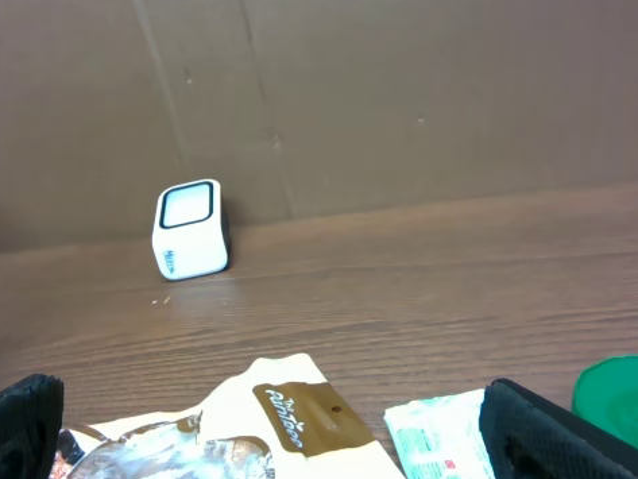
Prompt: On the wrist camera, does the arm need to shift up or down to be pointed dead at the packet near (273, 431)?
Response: The gripper should go down.

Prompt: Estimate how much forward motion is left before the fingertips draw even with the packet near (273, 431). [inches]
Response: 5.1 inches more.

